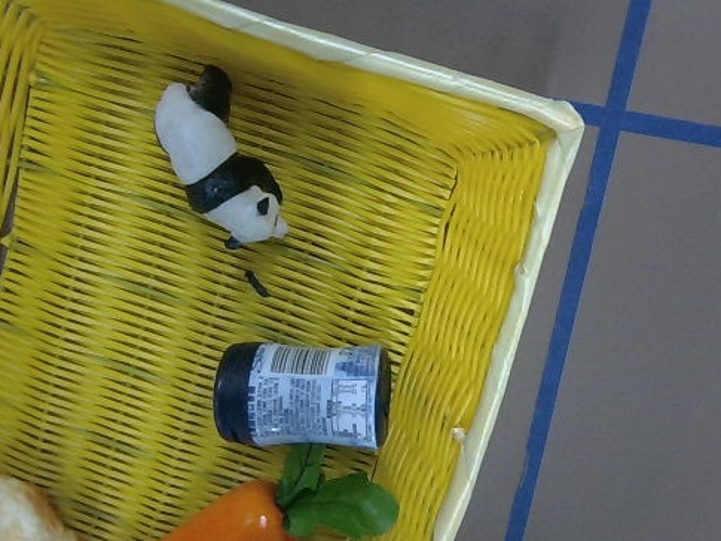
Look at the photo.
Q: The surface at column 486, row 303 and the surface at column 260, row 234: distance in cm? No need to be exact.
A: 11 cm.
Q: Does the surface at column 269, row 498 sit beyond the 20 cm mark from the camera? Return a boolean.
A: True
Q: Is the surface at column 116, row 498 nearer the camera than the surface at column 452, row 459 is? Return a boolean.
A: False
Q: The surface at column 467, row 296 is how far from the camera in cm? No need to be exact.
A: 31 cm.
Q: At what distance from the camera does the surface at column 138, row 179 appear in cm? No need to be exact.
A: 35 cm.
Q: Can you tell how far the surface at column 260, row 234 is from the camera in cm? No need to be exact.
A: 31 cm.
